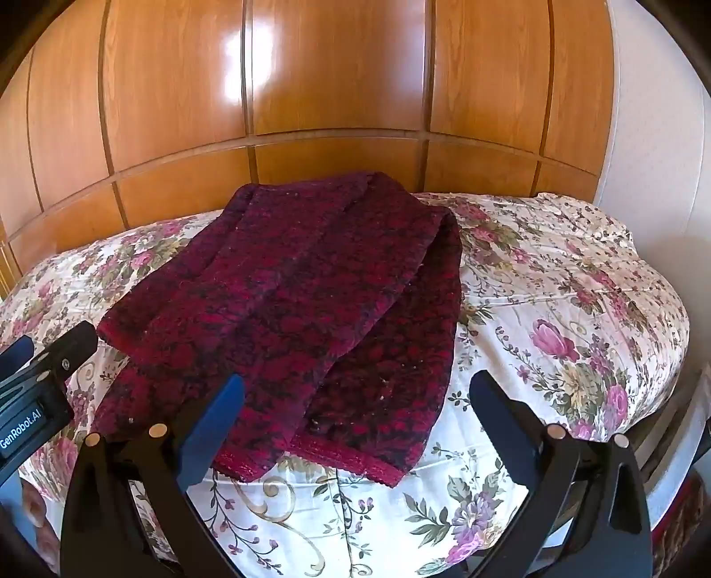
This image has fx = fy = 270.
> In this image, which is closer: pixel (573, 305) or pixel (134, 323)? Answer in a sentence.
Pretty sure it's pixel (134, 323).
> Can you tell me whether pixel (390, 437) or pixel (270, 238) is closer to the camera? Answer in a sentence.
That would be pixel (390, 437).
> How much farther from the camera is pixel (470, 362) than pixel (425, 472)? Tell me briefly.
Estimated 7.3 centimeters.
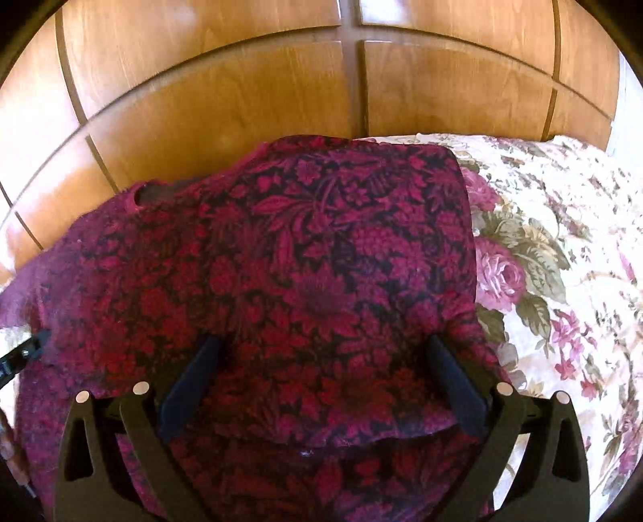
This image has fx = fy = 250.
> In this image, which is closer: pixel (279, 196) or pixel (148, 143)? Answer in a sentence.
Pretty sure it's pixel (279, 196).
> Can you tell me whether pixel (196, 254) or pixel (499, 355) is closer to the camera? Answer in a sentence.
That would be pixel (499, 355).
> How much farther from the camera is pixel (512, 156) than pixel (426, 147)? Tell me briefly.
Estimated 8.5 centimeters.
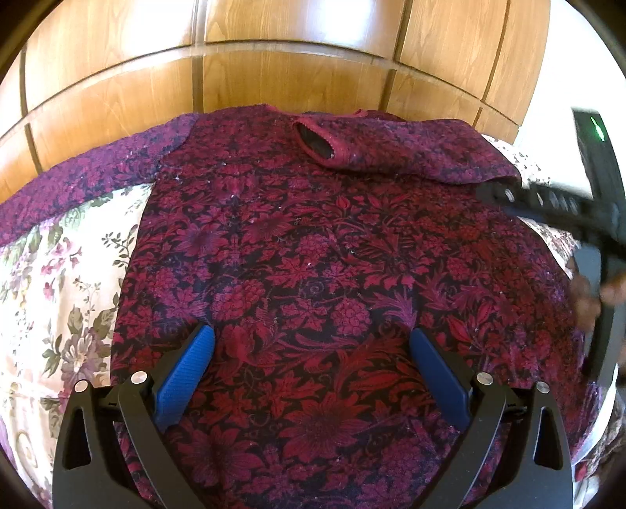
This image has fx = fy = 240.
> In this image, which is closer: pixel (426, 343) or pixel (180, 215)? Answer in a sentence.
Pretty sure it's pixel (426, 343).
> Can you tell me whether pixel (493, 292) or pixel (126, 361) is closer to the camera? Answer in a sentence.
That would be pixel (126, 361).
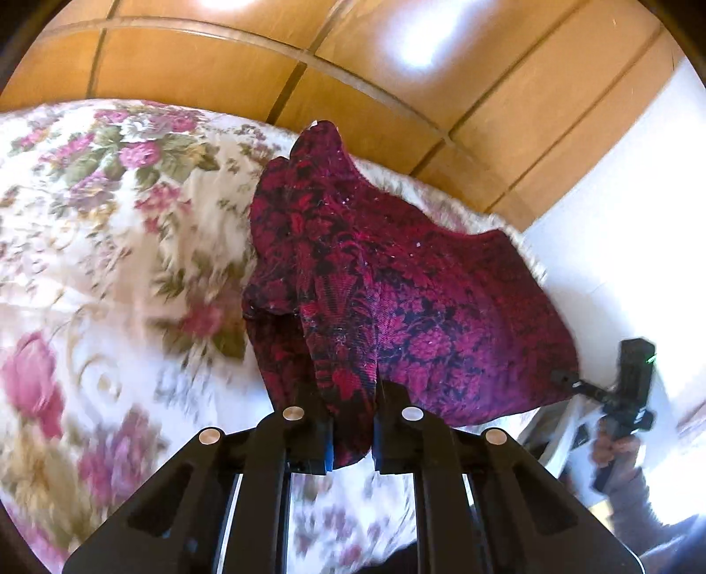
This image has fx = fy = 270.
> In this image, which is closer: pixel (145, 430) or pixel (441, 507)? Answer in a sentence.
Pretty sure it's pixel (441, 507).
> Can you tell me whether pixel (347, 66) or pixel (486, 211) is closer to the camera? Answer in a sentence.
That would be pixel (347, 66).
